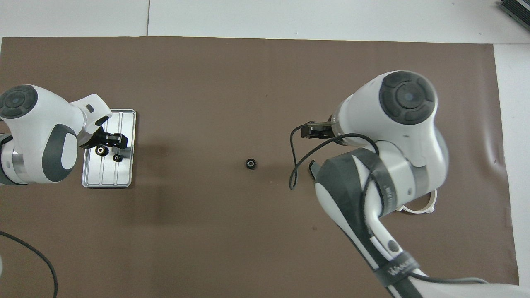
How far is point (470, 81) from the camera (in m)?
0.917
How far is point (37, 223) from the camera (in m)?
0.840
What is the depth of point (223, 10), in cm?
94.5
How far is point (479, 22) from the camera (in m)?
0.945
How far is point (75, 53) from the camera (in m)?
0.926
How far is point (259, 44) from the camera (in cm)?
92.7
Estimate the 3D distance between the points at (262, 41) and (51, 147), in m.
0.661
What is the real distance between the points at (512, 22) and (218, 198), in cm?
112.5
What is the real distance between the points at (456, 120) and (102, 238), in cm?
113.6
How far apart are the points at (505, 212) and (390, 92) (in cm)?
81.1
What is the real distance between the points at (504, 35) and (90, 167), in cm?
139.7
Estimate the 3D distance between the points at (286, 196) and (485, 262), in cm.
62.1
